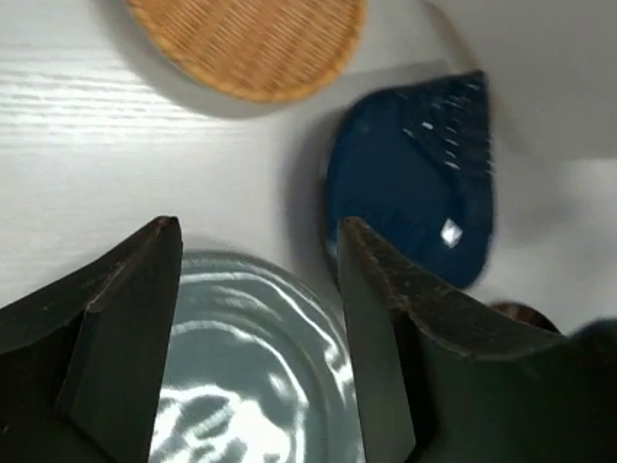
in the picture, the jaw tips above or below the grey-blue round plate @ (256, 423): Above.
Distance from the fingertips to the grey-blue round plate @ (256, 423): 213 millimeters.
